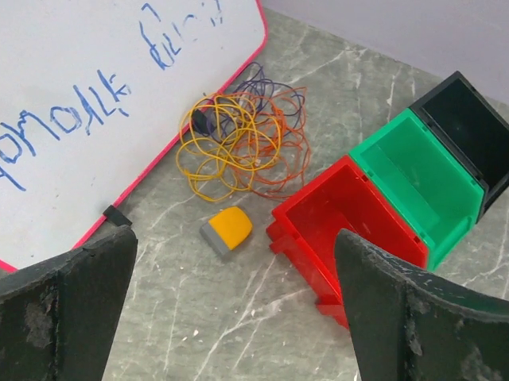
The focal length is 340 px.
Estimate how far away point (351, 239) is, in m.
0.127
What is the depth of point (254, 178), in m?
0.447
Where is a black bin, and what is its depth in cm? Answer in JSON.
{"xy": [477, 135], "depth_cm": 48.2}
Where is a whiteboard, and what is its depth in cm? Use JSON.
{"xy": [60, 83], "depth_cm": 29.6}
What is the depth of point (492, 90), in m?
0.588
